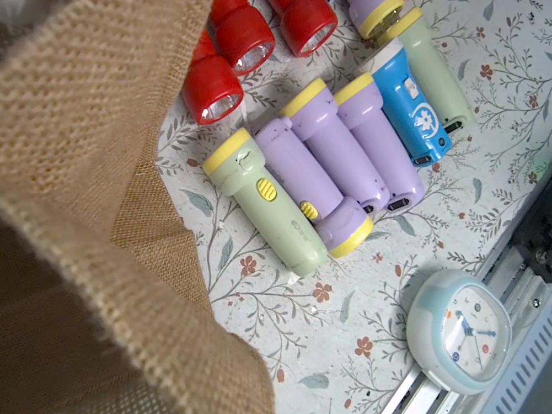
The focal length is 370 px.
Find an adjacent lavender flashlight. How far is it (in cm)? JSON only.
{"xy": [360, 101], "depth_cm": 32.8}
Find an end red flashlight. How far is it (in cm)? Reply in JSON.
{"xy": [242, 32], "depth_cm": 29.7}
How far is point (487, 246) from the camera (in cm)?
41.1
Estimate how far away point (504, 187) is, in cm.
42.9
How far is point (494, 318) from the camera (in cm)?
36.2
